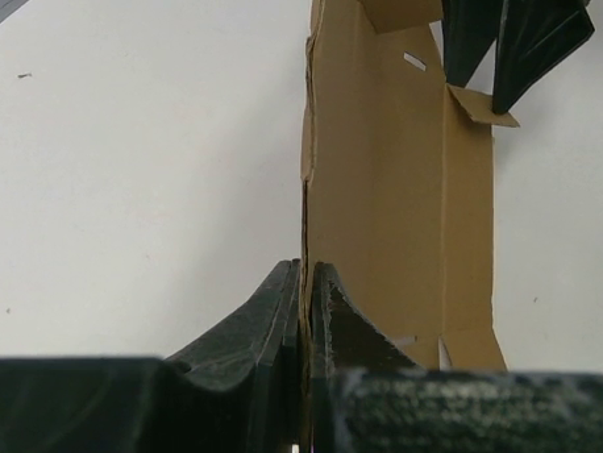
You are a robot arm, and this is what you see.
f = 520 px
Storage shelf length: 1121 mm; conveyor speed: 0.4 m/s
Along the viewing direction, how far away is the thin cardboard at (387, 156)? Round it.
12 inches

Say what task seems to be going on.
folding a cardboard box

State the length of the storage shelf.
1121 mm

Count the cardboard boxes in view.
one

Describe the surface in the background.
a plain whitish surface with a few small dark specks

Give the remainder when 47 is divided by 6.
5

